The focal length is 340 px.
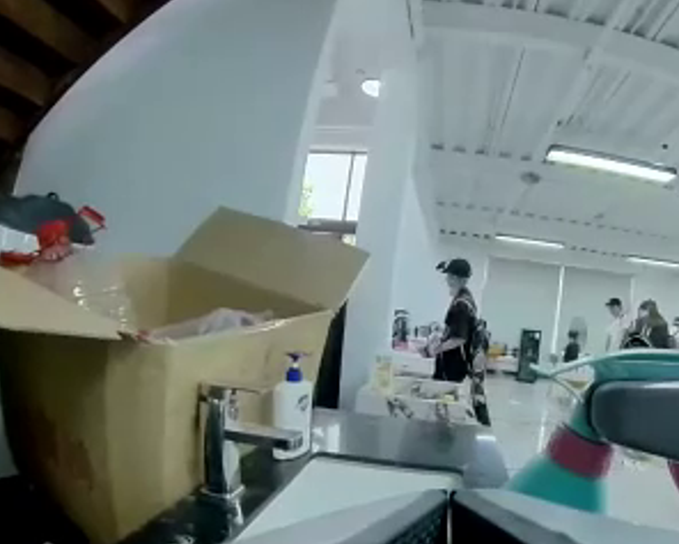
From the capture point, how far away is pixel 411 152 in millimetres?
2012

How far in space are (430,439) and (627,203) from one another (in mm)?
4156

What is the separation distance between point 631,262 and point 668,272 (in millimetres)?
772

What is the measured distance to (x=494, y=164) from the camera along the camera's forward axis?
3374 millimetres

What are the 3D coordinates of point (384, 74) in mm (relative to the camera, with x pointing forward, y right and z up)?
(2021, 218, 1209)

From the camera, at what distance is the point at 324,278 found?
3.230 ft

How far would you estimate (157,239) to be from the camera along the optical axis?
4.211ft

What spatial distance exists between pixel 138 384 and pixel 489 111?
301.8cm

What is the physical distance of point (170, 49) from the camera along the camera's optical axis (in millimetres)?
1386

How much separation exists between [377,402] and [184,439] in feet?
2.986

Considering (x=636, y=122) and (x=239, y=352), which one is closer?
(x=239, y=352)

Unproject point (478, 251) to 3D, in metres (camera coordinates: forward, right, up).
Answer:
(4.043, 1.683, 0.289)

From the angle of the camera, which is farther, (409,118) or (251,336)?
(409,118)

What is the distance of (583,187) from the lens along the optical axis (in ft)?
10.558

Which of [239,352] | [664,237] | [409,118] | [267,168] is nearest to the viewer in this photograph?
[239,352]

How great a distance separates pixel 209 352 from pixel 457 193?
4146 millimetres

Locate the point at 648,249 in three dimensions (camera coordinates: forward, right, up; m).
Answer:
(3.269, 3.811, 0.436)

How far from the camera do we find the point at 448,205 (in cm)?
417.0

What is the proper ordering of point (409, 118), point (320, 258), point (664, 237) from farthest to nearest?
point (664, 237), point (409, 118), point (320, 258)

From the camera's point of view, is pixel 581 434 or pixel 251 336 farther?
pixel 251 336

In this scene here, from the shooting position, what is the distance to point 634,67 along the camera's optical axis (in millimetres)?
1380

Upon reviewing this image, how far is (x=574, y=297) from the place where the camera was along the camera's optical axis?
11.815 ft

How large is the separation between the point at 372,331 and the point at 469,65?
6.329 feet
